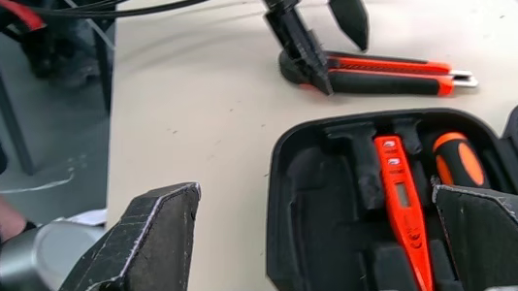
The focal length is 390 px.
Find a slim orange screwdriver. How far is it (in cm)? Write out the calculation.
Location: (403, 208)
Endpoints: (390, 221), (422, 213)
Apparent span = √((422 - 390)² + (221 - 213)²) = 33 px
Real span ≈ 1.9 cm
Depth = focal length · real span / apparent span = 390 · 1.9 / 33 = 22.5 cm
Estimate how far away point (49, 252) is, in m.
0.357
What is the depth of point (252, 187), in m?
0.257
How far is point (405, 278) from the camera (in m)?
0.193
